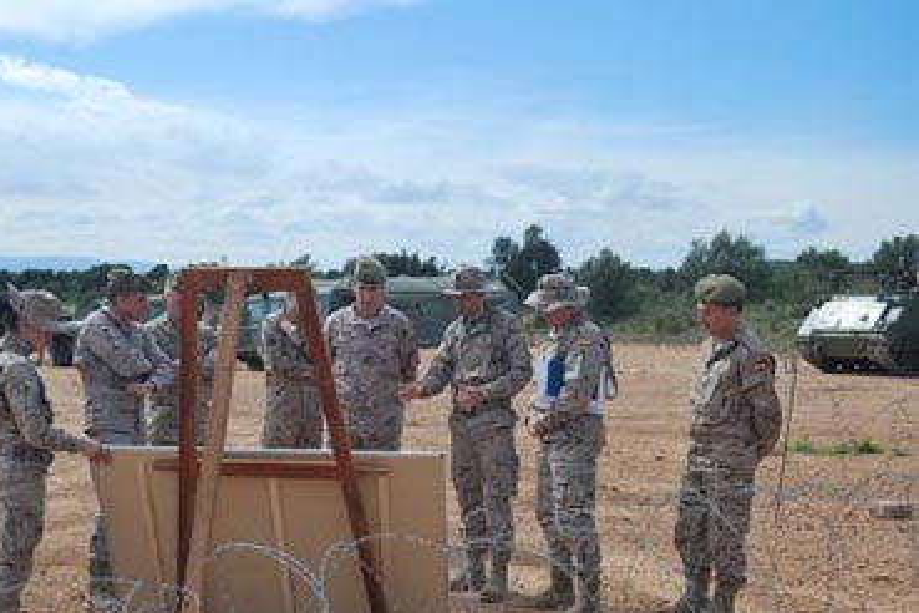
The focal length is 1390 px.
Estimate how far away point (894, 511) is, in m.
10.117
